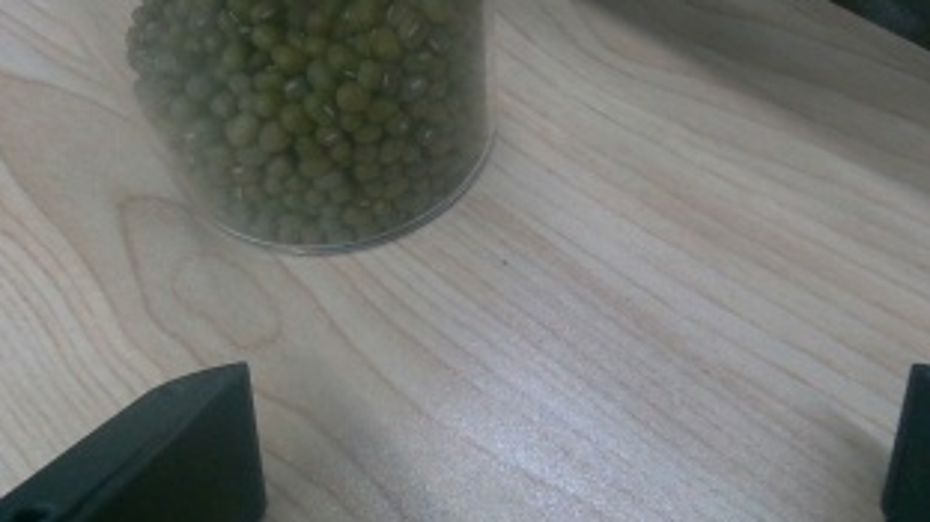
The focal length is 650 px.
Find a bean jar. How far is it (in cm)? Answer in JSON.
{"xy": [311, 87], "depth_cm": 9.0}
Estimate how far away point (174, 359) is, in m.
0.107
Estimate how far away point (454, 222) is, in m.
0.118
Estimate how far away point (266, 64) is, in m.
0.086
